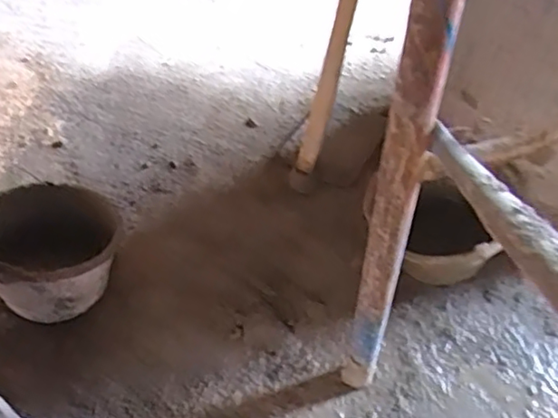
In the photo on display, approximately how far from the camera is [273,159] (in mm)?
1325

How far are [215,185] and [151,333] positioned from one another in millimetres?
351

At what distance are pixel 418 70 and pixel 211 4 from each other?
49.20 inches

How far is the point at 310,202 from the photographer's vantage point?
123.8 centimetres

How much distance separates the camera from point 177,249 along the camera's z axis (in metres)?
1.186

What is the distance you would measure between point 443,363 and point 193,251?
491 millimetres

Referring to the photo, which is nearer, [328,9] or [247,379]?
[247,379]

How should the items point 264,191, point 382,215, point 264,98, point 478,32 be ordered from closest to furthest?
point 382,215 < point 478,32 < point 264,191 < point 264,98

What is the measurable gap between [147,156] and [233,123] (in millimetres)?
207

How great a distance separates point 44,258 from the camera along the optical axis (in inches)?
41.58

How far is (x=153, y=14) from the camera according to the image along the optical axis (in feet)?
5.576

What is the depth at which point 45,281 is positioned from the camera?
955 mm

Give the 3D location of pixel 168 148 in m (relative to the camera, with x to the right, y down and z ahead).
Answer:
(-0.239, -0.131, 1.347)

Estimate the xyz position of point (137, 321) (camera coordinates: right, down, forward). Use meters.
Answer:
(-0.248, 0.197, 1.082)

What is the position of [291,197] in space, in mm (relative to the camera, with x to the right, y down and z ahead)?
(25, -23, 1251)

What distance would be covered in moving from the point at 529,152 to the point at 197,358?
642 millimetres

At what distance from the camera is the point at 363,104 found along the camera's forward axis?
143.7 centimetres

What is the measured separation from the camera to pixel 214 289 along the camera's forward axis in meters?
1.121

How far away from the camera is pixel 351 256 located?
3.765 feet

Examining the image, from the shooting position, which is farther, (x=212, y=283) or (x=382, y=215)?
(x=212, y=283)

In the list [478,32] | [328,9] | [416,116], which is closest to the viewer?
[416,116]

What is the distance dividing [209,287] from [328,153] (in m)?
0.462
